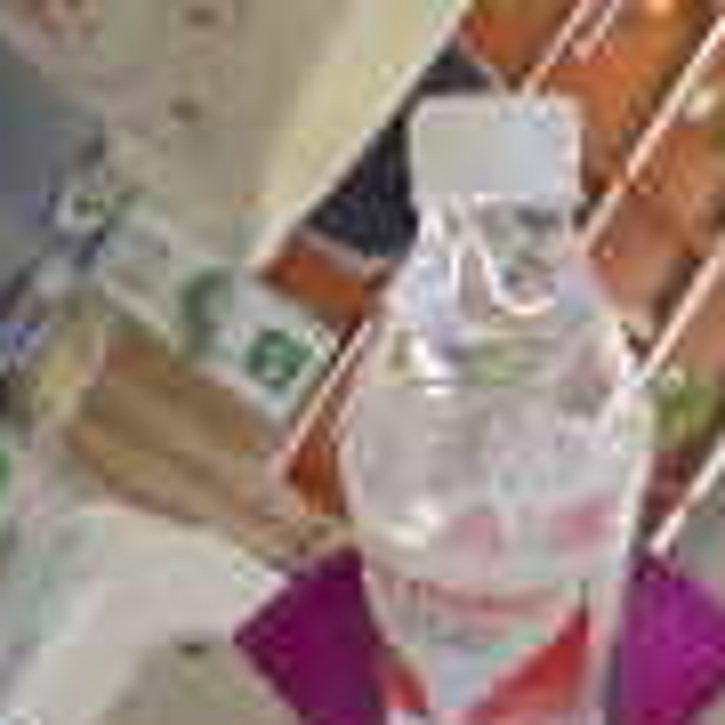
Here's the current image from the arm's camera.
The spot at (157,712) — depth? Use millimetres. A rough figure will do. Tell me briefly.
The scene depth at the spot at (157,712) is 87mm.
Given the spot at (277,358) and the spot at (237,116), return the one closer to the camera. Answer in a sentence.
Between the spot at (277,358) and the spot at (237,116), the one that comes first in depth is the spot at (237,116).
What's the spatial distance between the spot at (720,76) and the spot at (277,358)? Use millimetres. A rough figure will do. Answer in a sentence.
Between the spot at (720,76) and the spot at (277,358), the distance is 2475mm.
Estimate how far the spot at (157,712) lies from the spot at (237,116) in the physical scene. Use millimetres. A rough figure will do. Answer in a sentence.
Between the spot at (237,116) and the spot at (157,712), the distance is 83mm.
the spot at (132,4) further from lens than the spot at (720,76)
Write 1 for yes and 0 for no.
0
What is the depth value of the spot at (487,52)? Use millimetres. A rough figure will do. Tell me briefly.
The spot at (487,52) appears at a camera distance of 2246mm.
